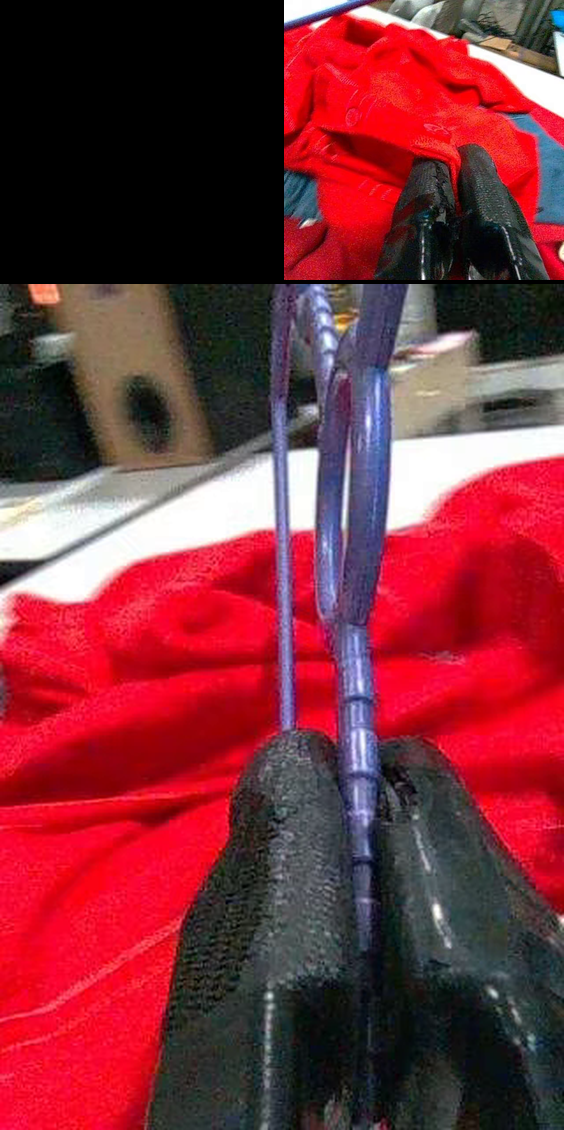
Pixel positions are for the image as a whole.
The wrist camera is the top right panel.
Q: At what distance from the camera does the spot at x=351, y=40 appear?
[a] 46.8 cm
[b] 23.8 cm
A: b
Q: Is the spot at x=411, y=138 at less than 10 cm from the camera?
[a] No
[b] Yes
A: b
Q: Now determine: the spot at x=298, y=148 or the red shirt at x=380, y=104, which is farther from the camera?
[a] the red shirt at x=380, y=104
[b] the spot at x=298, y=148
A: b
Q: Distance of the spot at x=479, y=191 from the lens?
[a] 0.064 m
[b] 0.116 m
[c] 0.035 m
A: a
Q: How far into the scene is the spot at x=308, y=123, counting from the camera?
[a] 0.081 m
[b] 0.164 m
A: b
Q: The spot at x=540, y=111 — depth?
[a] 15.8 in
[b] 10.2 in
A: a
